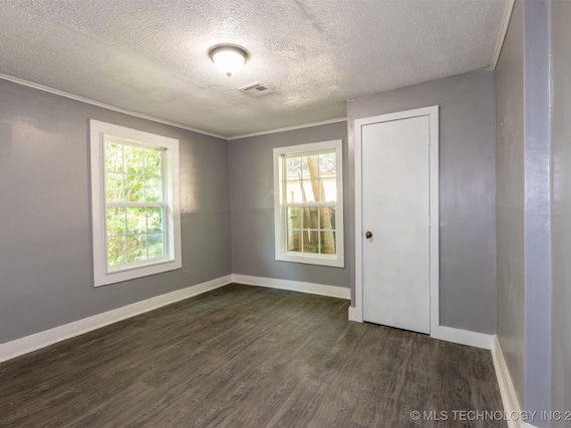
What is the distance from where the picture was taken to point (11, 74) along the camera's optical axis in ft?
7.93

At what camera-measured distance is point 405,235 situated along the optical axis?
3003 millimetres

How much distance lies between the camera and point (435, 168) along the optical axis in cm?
284

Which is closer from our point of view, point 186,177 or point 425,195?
point 425,195

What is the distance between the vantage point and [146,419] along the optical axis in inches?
68.2

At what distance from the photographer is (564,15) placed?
1222mm

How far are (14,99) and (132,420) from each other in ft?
9.39

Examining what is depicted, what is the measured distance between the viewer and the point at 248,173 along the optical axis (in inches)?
190

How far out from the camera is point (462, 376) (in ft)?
7.22

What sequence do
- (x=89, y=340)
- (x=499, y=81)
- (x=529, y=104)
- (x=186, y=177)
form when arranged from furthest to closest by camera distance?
(x=186, y=177)
(x=89, y=340)
(x=499, y=81)
(x=529, y=104)

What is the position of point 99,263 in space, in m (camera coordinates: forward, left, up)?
(3.11, 2.06, -0.54)

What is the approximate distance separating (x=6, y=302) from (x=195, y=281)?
2.18 metres

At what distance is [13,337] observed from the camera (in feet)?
8.06

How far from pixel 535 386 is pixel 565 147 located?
1.16 meters

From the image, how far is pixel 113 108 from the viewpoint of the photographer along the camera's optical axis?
3.27 meters

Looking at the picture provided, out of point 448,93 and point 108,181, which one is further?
point 108,181

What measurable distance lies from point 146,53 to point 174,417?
2.57 m

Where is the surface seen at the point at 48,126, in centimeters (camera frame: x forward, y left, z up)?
(273, 233, 86)

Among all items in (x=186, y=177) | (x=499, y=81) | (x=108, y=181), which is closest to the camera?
(x=499, y=81)

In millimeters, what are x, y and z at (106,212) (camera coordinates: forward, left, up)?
(3237, 2063, 11)

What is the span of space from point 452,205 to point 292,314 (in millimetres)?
2086

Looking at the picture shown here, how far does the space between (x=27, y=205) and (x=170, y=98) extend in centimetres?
172

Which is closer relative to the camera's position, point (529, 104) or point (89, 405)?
point (529, 104)
